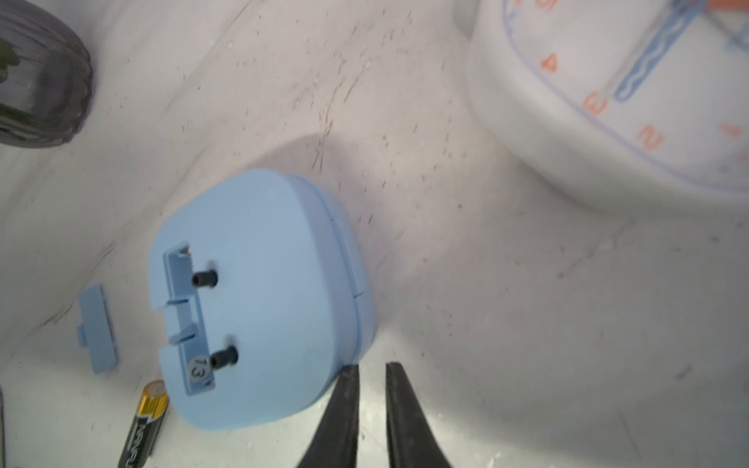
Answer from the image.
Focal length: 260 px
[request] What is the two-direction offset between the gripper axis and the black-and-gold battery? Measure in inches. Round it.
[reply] 5 inches left, then 3 inches down.
